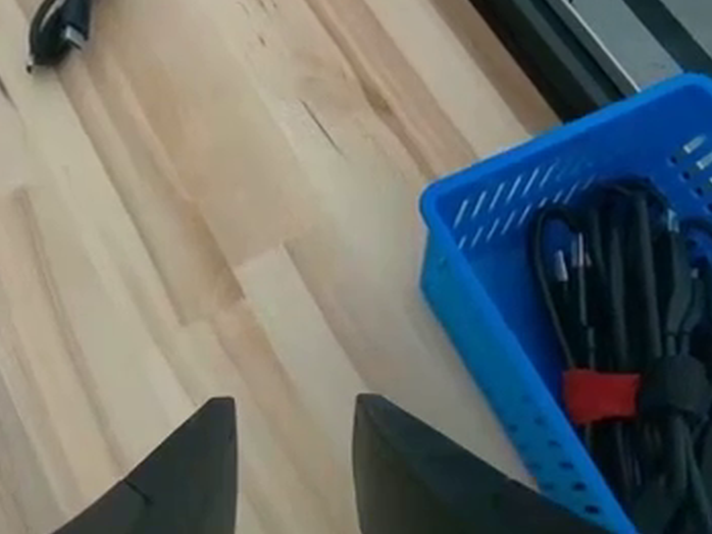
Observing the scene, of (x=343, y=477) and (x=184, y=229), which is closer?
(x=343, y=477)

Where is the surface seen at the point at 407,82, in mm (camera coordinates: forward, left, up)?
(296, -20, 79)

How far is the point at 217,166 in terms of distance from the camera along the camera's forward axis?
0.265 meters

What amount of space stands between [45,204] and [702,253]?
0.793ft

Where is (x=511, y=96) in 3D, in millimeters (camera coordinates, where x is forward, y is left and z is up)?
(303, -64, 72)

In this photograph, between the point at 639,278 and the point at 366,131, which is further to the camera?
the point at 366,131

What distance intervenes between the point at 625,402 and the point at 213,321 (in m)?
0.139

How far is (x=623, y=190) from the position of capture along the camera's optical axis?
0.845 ft

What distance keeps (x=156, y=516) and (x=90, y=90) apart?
246 millimetres

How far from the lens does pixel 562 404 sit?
0.248 metres

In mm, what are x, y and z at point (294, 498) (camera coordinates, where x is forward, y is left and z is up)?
(223, 21, -80)

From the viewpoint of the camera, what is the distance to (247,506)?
219mm

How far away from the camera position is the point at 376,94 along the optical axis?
0.956ft

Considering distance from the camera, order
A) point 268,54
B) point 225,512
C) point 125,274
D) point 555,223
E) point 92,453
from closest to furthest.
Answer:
point 225,512 → point 92,453 → point 125,274 → point 555,223 → point 268,54

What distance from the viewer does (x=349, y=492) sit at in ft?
0.747

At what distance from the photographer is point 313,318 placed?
0.248m

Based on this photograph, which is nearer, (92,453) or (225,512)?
(225,512)

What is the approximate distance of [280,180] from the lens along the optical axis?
0.267 meters

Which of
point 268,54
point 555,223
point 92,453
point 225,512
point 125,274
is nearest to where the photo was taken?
point 225,512

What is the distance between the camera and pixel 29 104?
259 mm

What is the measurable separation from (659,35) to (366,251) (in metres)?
1.471

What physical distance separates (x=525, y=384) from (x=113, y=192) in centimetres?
16.5

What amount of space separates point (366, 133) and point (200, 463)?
224mm
